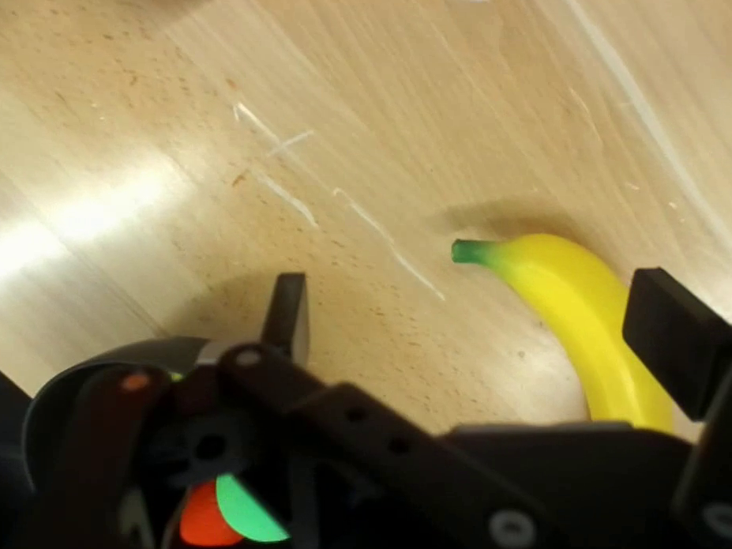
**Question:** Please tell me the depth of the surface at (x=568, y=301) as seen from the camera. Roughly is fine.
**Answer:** 24cm

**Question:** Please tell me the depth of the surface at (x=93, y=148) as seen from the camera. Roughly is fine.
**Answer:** 30cm

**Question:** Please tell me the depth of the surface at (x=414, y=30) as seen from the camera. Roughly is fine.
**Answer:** 24cm

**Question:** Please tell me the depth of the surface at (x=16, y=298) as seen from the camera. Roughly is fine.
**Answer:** 36cm

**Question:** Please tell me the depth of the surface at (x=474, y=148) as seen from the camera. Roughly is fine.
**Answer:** 25cm

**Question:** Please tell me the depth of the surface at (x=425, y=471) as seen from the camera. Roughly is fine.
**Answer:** 8cm

